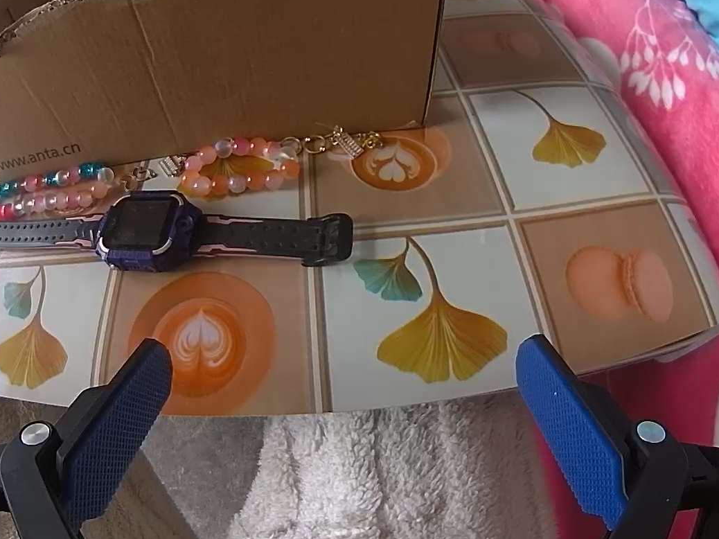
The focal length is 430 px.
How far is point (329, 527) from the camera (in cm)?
11.0
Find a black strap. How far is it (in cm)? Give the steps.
Location: (320, 241)
Edges: (192, 241), (352, 239)
Apparent size = √((352 - 192)² + (241 - 239)²) = 160 px
Real size ≈ 6.8 cm
Depth = focal length × real size / apparent size = 430 × 6.8 / 160 = 18.3 cm
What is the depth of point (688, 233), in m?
0.160
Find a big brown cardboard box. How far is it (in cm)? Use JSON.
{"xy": [278, 10], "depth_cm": 12.5}
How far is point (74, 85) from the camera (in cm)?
13.4
